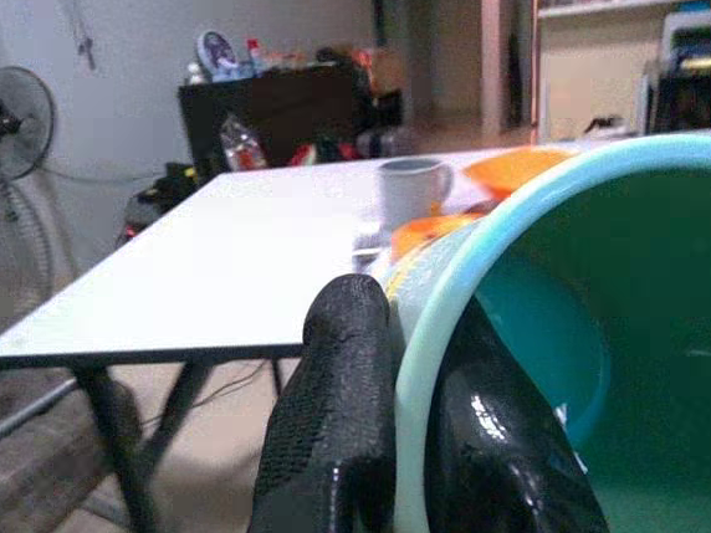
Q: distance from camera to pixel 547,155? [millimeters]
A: ~664 millimetres
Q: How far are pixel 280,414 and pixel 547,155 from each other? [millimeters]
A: ~676 millimetres
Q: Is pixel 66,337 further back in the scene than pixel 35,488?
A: no
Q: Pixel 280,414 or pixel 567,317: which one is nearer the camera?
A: pixel 280,414
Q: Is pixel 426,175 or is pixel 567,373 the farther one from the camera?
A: pixel 426,175
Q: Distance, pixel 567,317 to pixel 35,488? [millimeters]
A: ~785 millimetres
